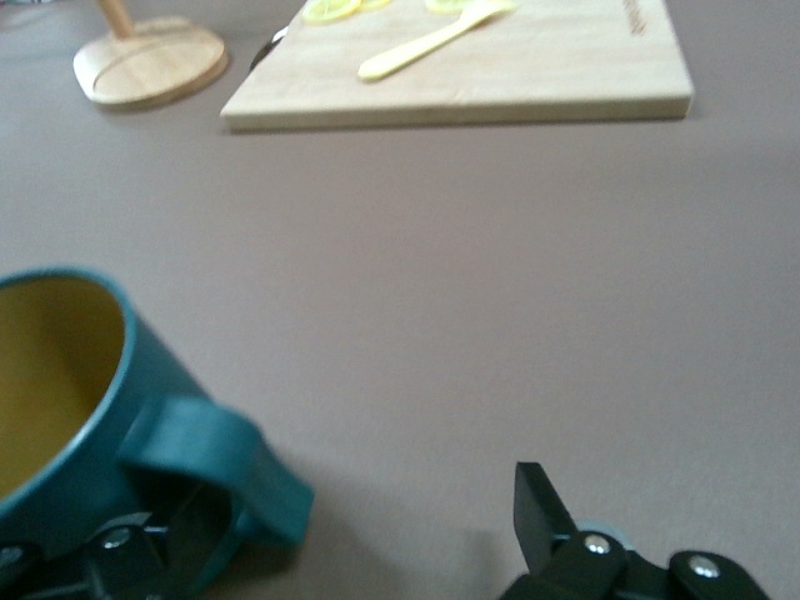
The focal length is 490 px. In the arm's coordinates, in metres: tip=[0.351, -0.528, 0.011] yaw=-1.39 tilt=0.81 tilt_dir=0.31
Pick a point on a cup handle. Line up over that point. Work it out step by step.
Cup handle: pixel (215, 465)
Spot straight below the gripper: (384, 508)
Error right in the picture ≈ -0.025 m
Error up in the picture ≈ -0.014 m, after correcting for the viewing angle (in raw pixels, the point is above the landing spot)
Picture right, in the arm's axes = (cos(yaw), sin(yaw)) = (cos(-1.39), sin(-1.39)) = (0.180, -0.984)
Picture up, in the arm's axes = (-sin(yaw), cos(yaw)) = (0.984, 0.180)
Move = error right × picture right + error up × picture up = -0.025 × (0.180, -0.984) + (-0.014) × (0.984, 0.180) = (-0.018, 0.022) m
Target = tip + move = (0.351, -0.528) + (-0.018, 0.022) = (0.333, -0.506) m
Length of the move = √((-0.018)² + 0.022²) = 0.028 m
Lined up already (within 0.02 m)? 0.028 ≥ 0.02, so no
